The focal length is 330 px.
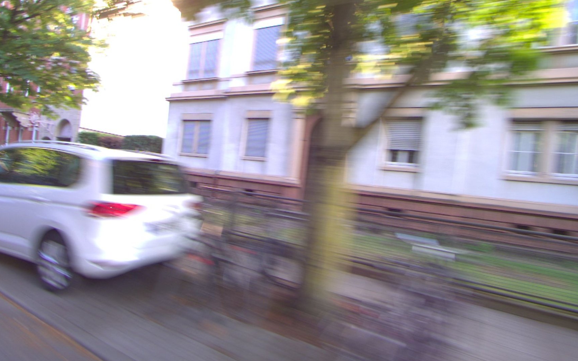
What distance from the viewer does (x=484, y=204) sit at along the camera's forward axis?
9790 mm

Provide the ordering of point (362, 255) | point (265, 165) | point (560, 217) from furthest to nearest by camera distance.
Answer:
1. point (265, 165)
2. point (560, 217)
3. point (362, 255)

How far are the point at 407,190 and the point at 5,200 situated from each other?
9.85 m

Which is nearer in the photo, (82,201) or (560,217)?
(82,201)

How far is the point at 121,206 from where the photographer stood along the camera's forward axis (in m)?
3.61

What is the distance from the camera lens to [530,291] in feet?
16.6

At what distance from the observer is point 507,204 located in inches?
376

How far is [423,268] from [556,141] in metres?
6.45

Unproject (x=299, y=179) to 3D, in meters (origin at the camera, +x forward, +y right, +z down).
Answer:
(12.80, 0.38, -0.05)

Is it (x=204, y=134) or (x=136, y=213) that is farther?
(x=204, y=134)

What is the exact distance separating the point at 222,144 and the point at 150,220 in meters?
11.6

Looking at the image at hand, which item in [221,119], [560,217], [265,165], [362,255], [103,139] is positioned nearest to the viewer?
[362,255]

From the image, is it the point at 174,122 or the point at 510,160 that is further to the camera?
the point at 174,122

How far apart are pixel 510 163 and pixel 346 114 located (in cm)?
851

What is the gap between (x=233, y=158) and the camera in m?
14.4

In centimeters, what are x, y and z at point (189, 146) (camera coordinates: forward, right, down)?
(1632, -487, -160)

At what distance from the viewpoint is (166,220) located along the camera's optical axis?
162 inches

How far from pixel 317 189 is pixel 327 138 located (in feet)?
1.74

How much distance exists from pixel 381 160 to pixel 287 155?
11.9 feet

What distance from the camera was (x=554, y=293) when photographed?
5.07 m

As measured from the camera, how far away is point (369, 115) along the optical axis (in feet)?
12.0

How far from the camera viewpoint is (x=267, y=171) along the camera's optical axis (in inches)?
530

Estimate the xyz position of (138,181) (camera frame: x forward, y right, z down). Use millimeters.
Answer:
(4614, -2100, 15)
